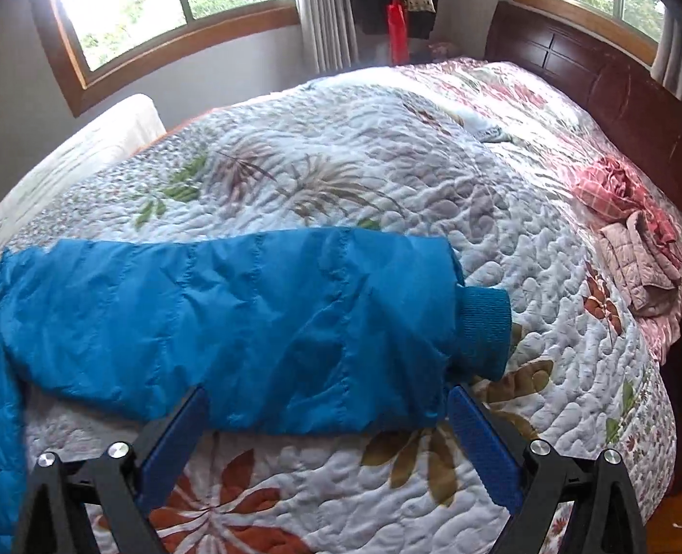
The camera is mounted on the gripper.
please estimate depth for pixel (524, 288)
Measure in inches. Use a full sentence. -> The distance between the camera and pixel (524, 288) comes out to 6.8 inches.
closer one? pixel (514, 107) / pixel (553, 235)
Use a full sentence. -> Pixel (514, 107) and pixel (553, 235) differ in depth, and the closer of them is pixel (553, 235).
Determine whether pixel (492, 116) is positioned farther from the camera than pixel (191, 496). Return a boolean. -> True
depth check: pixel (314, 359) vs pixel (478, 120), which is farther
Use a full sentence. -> In this photo, of pixel (314, 359) and pixel (478, 120), the more distant one is pixel (478, 120).
